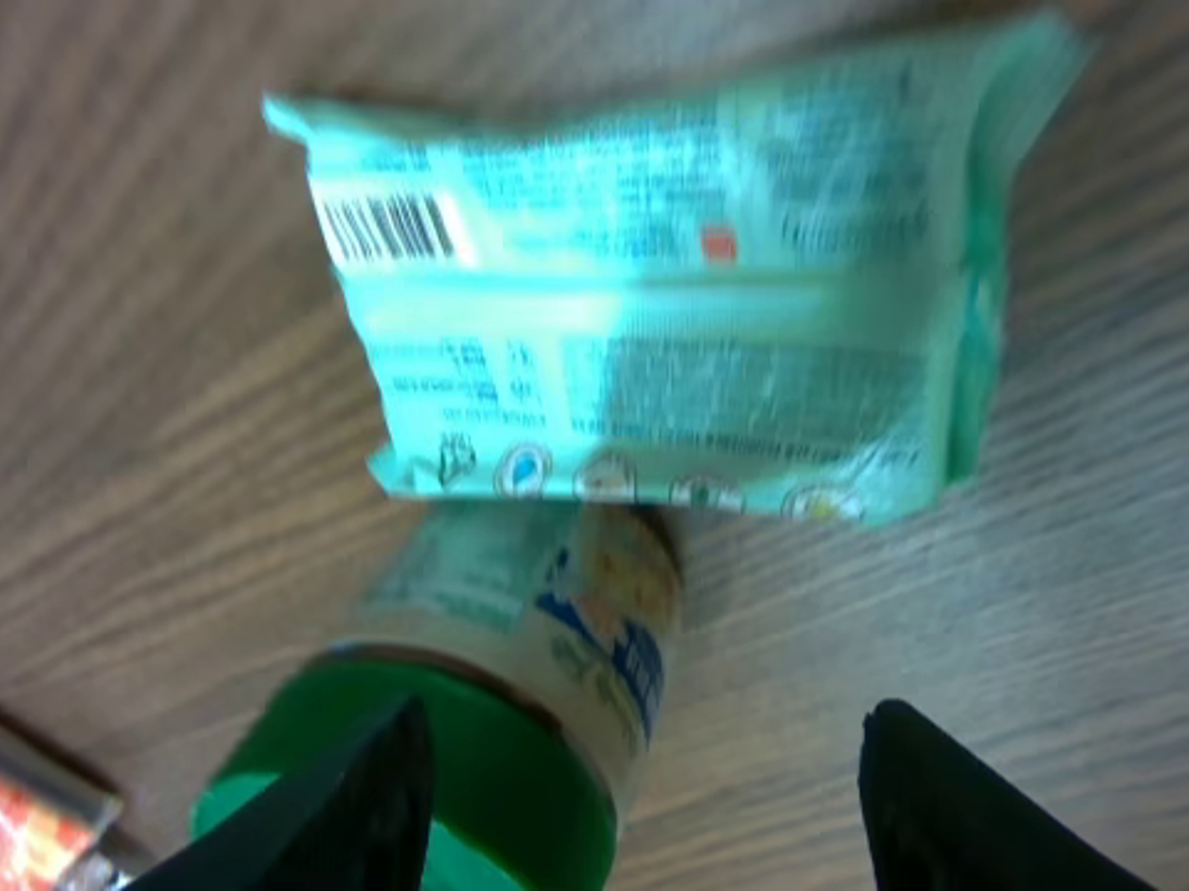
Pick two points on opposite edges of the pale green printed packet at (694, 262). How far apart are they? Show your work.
Physical span ≈ 6.3 cm
Opposite edges: (676, 98), (721, 506)
Span in the image = √((721 − 676)² + (506 − 98)²) = 410 px
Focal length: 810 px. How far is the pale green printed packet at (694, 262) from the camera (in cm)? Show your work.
Distance = focal length × physical span ÷ span in the image = 810 × 6.3 ÷ 410 = 12.4 cm
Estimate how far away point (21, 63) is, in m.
0.158
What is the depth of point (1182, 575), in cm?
15.6
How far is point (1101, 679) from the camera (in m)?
0.173
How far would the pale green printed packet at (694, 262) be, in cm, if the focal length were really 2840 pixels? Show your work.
Distance = focal length × physical span ÷ span in the image = 2840 × 6.3 ÷ 410 = 43.6 cm
